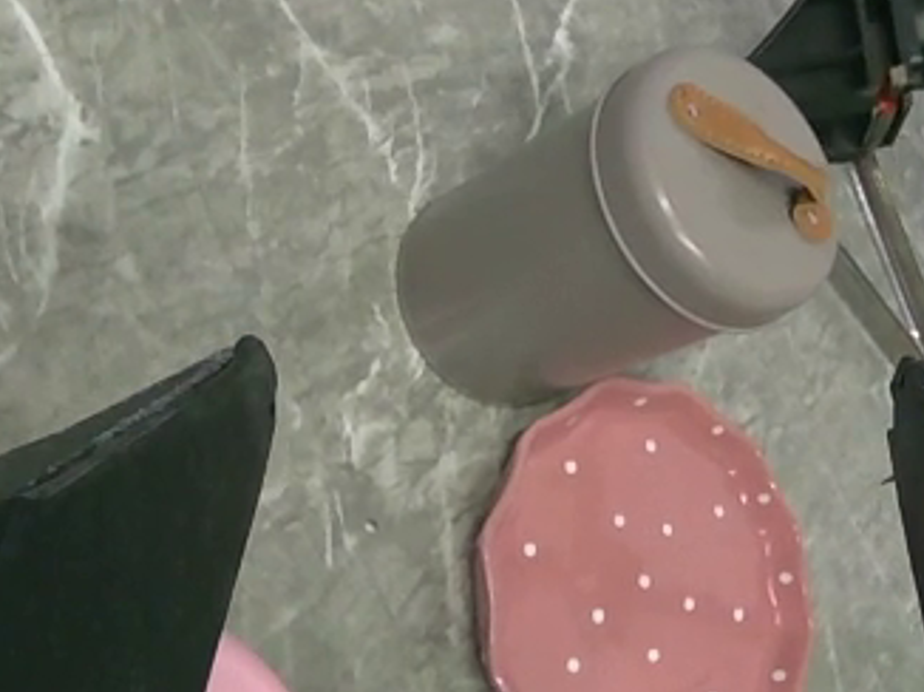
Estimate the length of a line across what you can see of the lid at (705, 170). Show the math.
Physical size ≈ 10.3 cm
Endpoints: (645, 62), (784, 313)
Size in pixels = √((784 − 645)² + (313 − 62)²) = 287 px
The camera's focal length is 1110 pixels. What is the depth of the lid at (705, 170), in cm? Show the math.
Distance from the camera = focal length × physical size / size in pixels = 1110 × 10.3 / 287 = 39.8 cm
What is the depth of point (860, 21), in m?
0.512
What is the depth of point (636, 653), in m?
0.495
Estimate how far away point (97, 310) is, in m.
0.398
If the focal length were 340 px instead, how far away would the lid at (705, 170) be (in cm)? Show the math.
Distance from the camera = focal length × physical size / size in pixels = 340 × 10.3 / 287 = 12.2 cm
